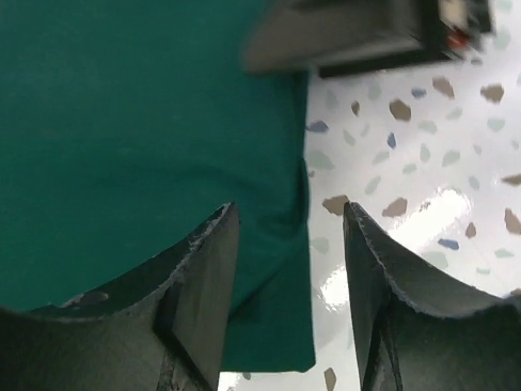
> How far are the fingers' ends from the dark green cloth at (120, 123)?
0.129 meters.
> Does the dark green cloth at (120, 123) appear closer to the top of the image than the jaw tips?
Yes.
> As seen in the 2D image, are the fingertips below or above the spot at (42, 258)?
Above.
